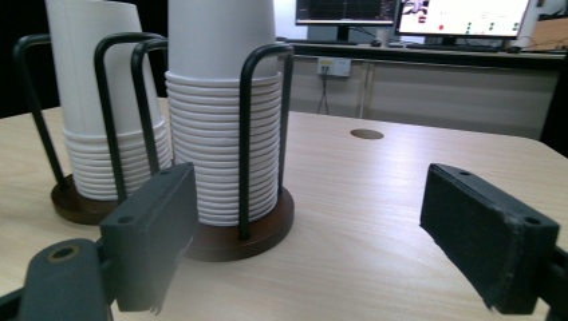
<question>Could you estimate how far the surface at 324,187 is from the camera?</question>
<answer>0.280 m.</answer>
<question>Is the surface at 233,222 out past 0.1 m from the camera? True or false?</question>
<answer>True.</answer>
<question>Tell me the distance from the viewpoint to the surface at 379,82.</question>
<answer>1.565 m.</answer>
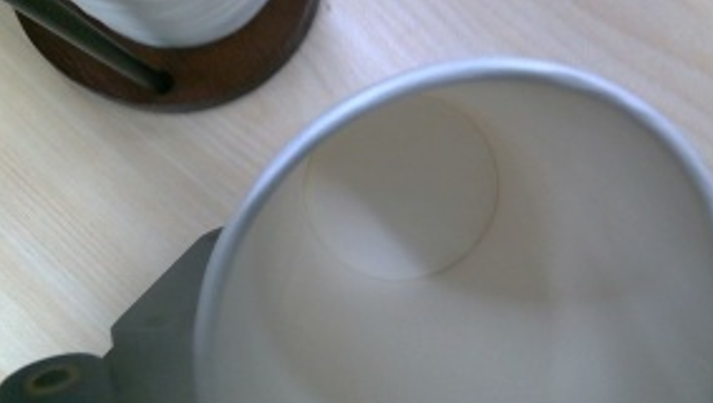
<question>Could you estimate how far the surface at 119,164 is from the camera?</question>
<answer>0.205 m.</answer>
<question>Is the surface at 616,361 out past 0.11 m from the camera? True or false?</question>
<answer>False.</answer>
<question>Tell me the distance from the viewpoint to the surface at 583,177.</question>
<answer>0.089 m.</answer>
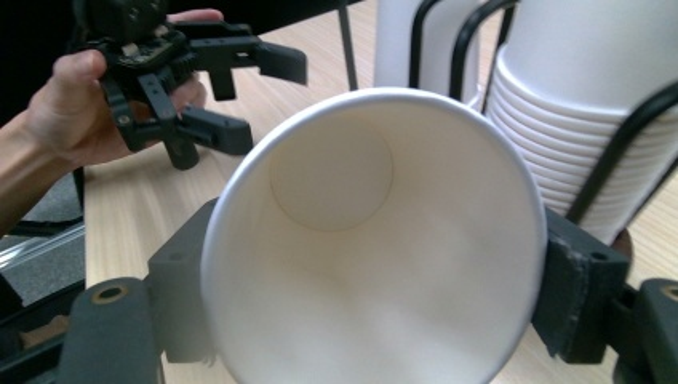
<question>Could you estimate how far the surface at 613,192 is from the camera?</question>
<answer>0.139 m.</answer>
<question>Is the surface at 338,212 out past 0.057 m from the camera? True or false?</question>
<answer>True.</answer>
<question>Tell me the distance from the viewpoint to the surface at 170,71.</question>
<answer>0.226 m.</answer>
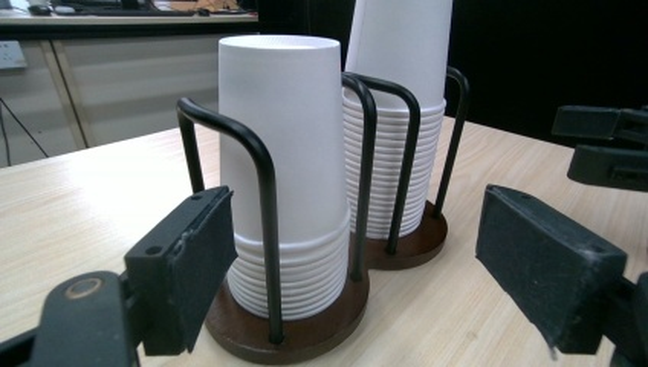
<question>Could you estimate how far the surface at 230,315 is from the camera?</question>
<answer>0.185 m.</answer>
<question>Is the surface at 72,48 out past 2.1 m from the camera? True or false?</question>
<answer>False.</answer>
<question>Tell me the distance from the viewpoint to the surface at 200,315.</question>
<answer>0.076 m.</answer>
